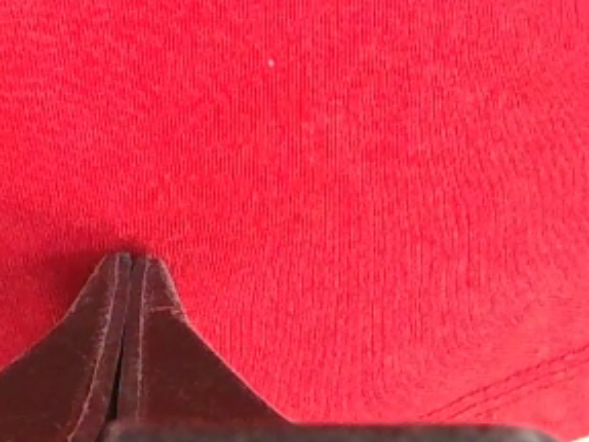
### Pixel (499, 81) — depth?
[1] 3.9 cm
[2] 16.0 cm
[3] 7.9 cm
[2]

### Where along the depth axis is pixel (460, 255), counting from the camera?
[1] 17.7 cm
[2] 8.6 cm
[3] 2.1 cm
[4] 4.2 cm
[1]

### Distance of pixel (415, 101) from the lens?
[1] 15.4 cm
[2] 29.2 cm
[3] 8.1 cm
[1]

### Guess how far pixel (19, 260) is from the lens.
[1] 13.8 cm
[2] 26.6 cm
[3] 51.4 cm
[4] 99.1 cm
[1]

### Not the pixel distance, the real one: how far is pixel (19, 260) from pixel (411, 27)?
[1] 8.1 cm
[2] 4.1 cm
[1]

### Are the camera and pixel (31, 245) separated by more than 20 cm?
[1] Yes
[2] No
[2]

